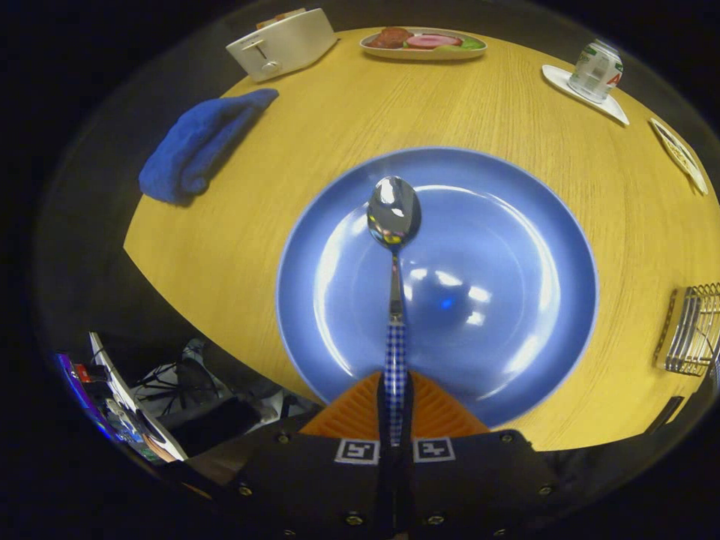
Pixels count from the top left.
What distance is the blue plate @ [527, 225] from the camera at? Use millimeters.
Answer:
About 138 millimeters
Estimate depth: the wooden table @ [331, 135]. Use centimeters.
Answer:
About 20.6 centimeters
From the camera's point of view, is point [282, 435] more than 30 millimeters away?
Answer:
Yep
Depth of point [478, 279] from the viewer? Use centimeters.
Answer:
About 14.7 centimeters
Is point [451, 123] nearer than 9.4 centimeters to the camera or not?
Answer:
Nope
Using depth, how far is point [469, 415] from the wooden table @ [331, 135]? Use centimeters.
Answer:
About 26.7 centimeters
